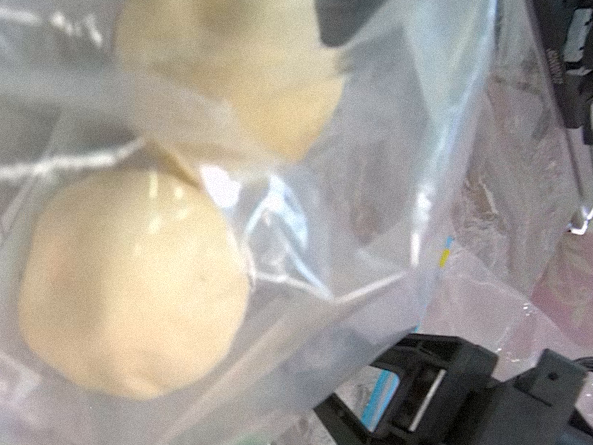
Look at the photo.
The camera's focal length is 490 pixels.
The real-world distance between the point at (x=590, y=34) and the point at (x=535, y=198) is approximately 14.9 cm.
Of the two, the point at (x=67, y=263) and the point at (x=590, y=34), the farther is the point at (x=590, y=34).
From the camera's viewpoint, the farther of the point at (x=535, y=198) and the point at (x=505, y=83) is the point at (x=535, y=198).
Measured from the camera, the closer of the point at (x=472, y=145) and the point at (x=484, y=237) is the point at (x=472, y=145).
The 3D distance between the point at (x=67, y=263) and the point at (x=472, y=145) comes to 34.9 cm.
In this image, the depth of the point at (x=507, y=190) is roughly 50.9 cm.
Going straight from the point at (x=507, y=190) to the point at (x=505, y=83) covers 10.2 cm.
